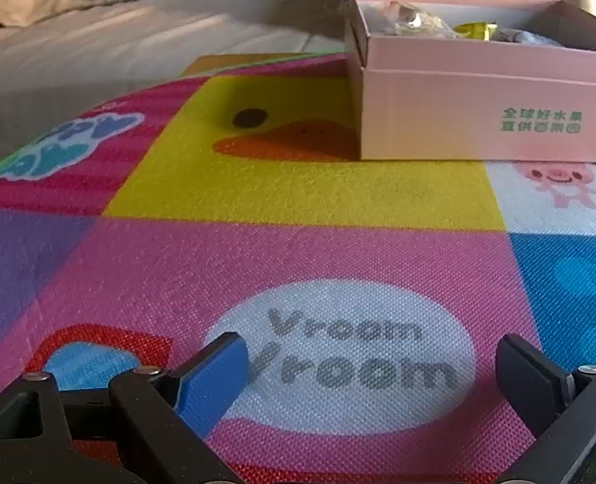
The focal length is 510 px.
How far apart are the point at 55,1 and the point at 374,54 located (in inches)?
55.84

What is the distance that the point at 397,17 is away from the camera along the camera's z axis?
0.321 metres

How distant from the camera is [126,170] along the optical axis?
277 mm

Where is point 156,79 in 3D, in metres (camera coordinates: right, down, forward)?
(-0.228, -0.251, 0.754)

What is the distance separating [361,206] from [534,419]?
146 millimetres

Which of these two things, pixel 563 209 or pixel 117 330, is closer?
pixel 117 330

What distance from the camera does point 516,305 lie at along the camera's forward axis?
17.8cm

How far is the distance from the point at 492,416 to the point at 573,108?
19.0cm

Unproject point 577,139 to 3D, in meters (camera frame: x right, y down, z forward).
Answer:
(0.158, -0.058, 0.256)

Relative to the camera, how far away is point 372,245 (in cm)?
21.4

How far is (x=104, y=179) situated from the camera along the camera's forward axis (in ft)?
0.886

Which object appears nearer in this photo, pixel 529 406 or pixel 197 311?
pixel 529 406

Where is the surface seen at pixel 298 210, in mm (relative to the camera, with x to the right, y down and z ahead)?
(0, -15, 238)

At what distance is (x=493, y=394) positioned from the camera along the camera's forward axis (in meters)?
0.146

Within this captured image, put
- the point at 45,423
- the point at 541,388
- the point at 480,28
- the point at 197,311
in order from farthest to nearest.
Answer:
the point at 480,28 → the point at 197,311 → the point at 541,388 → the point at 45,423

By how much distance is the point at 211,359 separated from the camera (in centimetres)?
12.3

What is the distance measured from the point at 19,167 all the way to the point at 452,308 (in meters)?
0.269

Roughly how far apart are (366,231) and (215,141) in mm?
126

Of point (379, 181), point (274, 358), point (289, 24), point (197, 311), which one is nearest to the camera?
point (274, 358)

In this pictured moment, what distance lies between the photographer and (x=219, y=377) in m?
0.128

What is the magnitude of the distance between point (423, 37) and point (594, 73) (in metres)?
0.100

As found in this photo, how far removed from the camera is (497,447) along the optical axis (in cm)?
13.0

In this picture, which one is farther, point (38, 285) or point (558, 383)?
point (38, 285)
